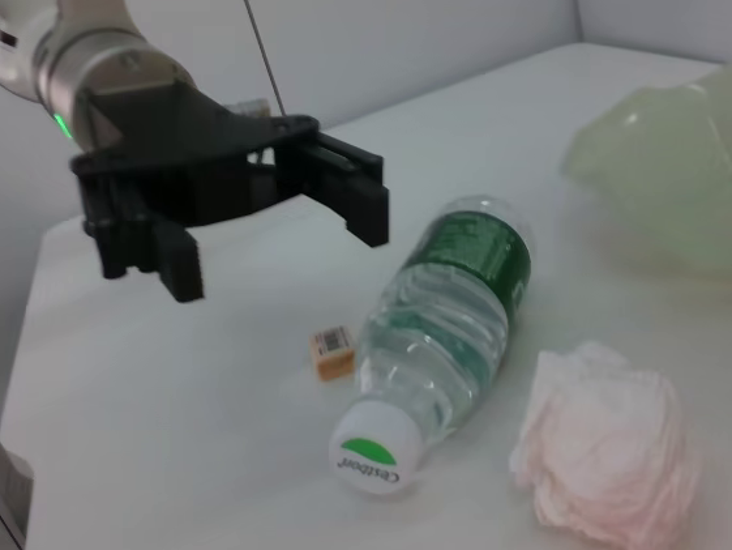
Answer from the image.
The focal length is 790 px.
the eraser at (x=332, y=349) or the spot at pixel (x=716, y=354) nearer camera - the spot at pixel (x=716, y=354)
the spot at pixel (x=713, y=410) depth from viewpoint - 0.31 m
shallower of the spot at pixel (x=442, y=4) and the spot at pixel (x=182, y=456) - the spot at pixel (x=182, y=456)
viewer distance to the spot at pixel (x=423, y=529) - 0.29 m
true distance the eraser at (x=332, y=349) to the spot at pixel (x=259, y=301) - 0.12 m
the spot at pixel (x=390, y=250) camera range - 0.52 m
